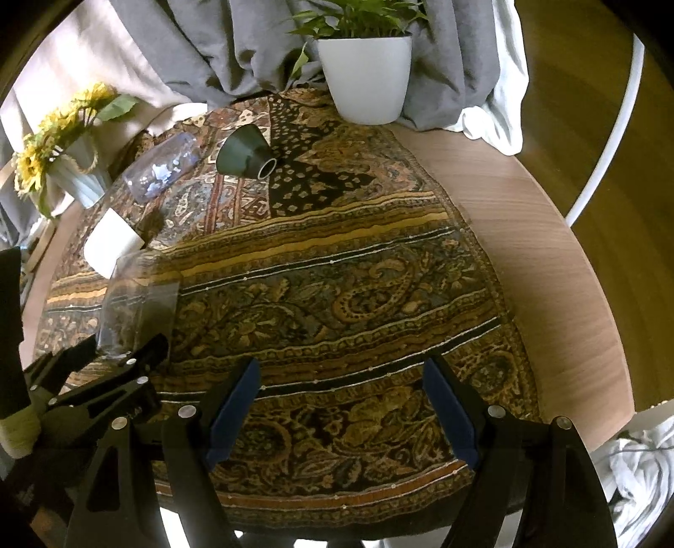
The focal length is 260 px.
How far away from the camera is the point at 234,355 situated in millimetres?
180

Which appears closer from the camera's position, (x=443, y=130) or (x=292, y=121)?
(x=443, y=130)

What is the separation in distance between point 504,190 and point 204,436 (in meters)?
0.35

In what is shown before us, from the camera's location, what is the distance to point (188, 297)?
21.0 centimetres

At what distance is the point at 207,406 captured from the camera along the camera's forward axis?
0.241 feet

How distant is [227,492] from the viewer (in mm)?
126

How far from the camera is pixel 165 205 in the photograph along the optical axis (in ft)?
0.96

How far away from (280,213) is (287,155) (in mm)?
119

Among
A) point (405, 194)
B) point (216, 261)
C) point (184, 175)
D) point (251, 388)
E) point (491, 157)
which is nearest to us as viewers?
point (251, 388)

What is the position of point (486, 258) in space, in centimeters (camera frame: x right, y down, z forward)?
(13.2, -2.7, 20.6)

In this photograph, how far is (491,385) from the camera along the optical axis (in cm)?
15.2

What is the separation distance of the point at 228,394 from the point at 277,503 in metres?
0.11

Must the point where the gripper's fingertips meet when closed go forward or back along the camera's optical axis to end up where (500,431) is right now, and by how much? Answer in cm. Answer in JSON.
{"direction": "back", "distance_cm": 7.0}

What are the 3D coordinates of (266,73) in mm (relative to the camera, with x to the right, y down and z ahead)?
(-136, -393, 337)

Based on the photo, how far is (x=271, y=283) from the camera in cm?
21.0

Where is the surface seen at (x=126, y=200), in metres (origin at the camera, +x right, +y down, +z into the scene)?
(-0.387, -0.160, 0.328)

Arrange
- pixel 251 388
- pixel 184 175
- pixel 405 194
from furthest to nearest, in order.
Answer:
pixel 184 175 → pixel 405 194 → pixel 251 388

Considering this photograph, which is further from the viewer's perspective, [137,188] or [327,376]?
[137,188]

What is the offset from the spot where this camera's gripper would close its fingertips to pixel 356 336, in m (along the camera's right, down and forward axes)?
(0.010, -0.003, 0.052)

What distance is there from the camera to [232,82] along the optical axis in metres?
0.36

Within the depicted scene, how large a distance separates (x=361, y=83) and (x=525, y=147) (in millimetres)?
262

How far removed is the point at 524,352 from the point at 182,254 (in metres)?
0.33

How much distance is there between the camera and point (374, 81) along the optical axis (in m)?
0.27

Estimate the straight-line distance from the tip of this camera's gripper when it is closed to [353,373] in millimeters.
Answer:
44

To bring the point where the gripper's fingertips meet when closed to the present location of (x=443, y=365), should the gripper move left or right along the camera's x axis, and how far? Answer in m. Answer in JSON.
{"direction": "right", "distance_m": 0.041}

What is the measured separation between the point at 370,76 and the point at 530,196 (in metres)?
0.27

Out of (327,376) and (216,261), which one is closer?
(327,376)
